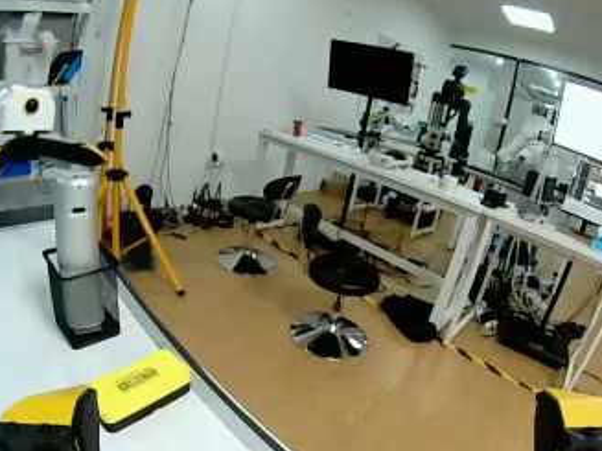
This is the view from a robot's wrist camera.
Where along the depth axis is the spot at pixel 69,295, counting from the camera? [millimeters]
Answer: 358 millimeters
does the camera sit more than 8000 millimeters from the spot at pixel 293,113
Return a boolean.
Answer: false
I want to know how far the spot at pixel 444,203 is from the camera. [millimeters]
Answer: 1750 millimeters
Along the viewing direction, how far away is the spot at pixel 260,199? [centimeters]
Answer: 229.1 centimeters
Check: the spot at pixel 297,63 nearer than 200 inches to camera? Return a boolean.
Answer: true
